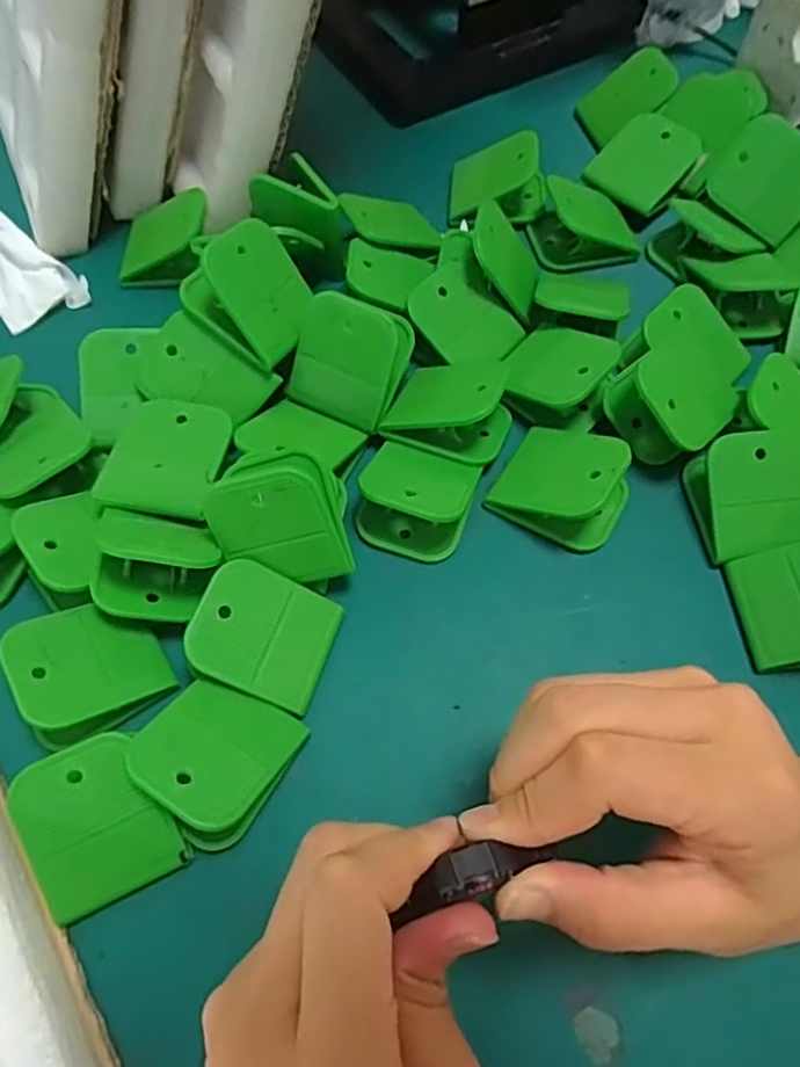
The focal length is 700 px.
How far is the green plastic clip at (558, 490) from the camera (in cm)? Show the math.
Endpoints: (513, 454), (623, 510)
True span ≈ 5.5 cm
Span in pixels = sqrt((623 - 513)^2 + (510 - 454)^2) = 123 px
Distance = focal length * true span / span in pixels = 700 * 5.5 / 123 = 31.3 cm
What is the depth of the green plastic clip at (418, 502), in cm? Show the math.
Endpoints: (358, 483), (467, 518)
True span ≈ 5.0 cm
Span in pixels = sqrt((467 - 358)^2 + (518 - 483)^2) = 114 px
Distance = focal length * true span / span in pixels = 700 * 5.0 / 114 = 30.7 cm
